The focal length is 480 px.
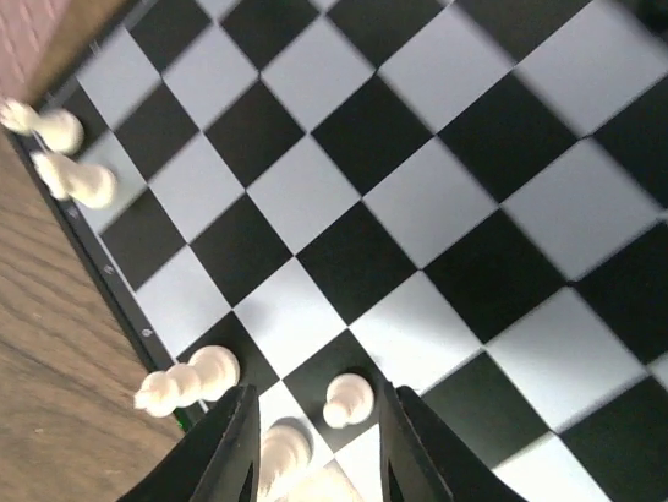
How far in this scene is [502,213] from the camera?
0.154 meters

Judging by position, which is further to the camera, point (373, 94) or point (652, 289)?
point (373, 94)

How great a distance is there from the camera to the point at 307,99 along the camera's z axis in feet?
0.571

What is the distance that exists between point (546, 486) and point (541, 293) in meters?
0.058

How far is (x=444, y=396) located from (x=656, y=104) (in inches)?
4.29

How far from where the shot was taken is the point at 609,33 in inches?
5.84

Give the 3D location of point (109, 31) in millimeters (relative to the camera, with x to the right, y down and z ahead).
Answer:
(-98, -96, 201)

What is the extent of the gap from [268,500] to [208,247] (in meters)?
0.094

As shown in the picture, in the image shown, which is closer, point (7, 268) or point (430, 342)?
point (430, 342)

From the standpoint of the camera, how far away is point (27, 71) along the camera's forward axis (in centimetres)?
23.0

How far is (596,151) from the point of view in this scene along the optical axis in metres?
0.148

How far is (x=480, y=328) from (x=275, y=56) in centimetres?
12.2

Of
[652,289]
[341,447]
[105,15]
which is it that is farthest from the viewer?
[105,15]

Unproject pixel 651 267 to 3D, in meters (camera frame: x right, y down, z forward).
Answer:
(0.093, 0.005, 0.143)

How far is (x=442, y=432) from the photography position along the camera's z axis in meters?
0.073

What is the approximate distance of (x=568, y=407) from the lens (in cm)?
14.7

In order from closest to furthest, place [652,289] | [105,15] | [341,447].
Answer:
1. [652,289]
2. [341,447]
3. [105,15]

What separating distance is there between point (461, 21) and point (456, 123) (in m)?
0.035

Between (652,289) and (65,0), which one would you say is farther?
(65,0)

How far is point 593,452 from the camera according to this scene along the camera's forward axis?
145 mm

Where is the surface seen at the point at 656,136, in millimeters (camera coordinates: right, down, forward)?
(95, -34, 144)

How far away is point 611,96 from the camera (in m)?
0.148

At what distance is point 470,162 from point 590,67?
0.148 feet
